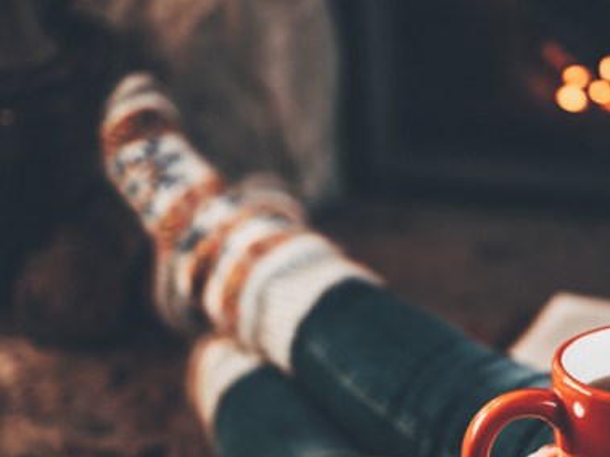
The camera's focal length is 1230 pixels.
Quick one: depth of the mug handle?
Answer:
0.569 m
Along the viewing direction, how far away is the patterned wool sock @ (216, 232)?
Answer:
1.008 m
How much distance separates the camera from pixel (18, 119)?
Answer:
1.194 m
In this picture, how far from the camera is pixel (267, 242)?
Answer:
0.962 m
